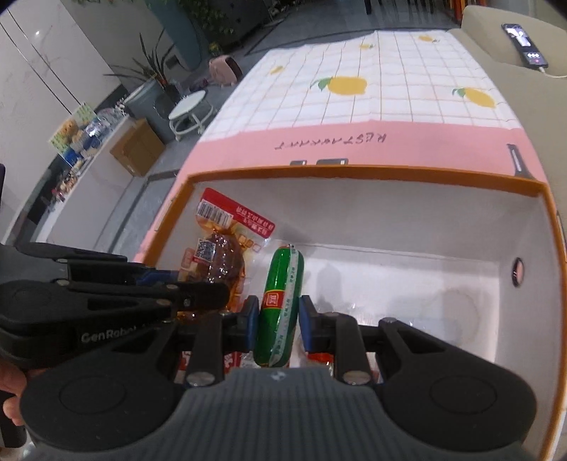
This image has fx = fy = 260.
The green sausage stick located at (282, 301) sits 0.4 feet from the camera.
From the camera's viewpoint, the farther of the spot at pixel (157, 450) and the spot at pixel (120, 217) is the spot at pixel (120, 217).
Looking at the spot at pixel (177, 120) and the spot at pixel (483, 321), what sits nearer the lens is the spot at pixel (483, 321).
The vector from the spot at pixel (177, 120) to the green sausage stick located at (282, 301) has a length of 5.0 feet.
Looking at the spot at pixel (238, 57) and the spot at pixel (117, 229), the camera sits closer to the spot at pixel (117, 229).
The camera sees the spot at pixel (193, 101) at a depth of 4.3 feet.
